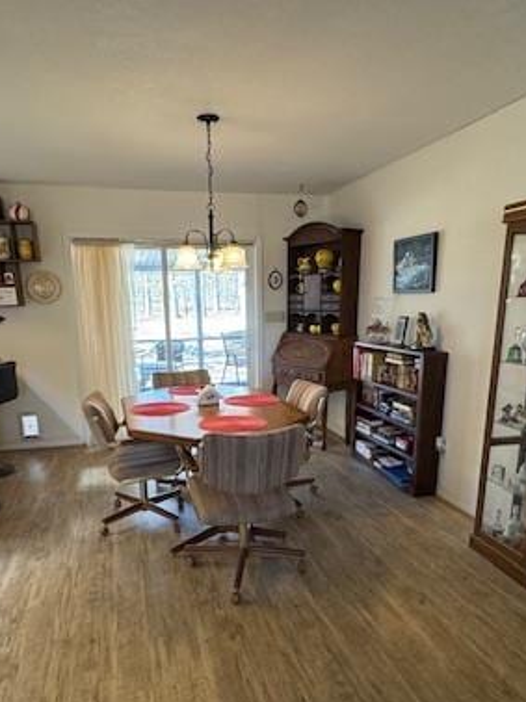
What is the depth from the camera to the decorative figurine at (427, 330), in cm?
344.5
